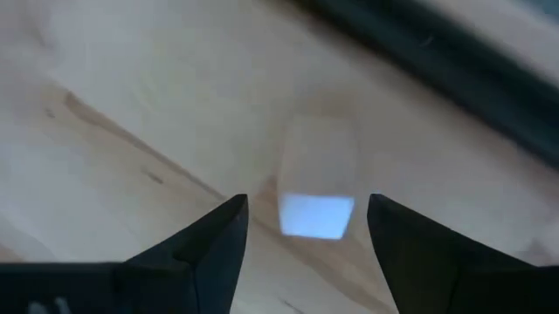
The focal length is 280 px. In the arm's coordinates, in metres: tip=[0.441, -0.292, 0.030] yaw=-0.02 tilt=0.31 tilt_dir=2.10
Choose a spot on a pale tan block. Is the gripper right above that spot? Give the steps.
Pale tan block: at (318, 185)
Spot straight below the gripper: (312, 198)
Error right in the image ≈ 0.002 m
Error up in the image ≈ 0.004 m
Image right, in the arm's axes = (cos(yaw), sin(yaw)) = (cos(-0.02), sin(-0.02)) = (1.000, -0.020)
Image up, in the arm's axes = (-sin(yaw), cos(yaw)) = (0.020, 1.000)
Move = error right × image right + error up × image up = 0.002 × (1.000, -0.020) + 0.004 × (0.020, 1.000) = (0.002, 0.004) m
Goal = tip + move = (0.441, -0.292) + (0.002, 0.004) = (0.443, -0.288) m
Length of the move = √(0.002² + 0.004²) = 0.004 m
Lined up (within 0.02 m)? 0.004 < 0.02, so yes
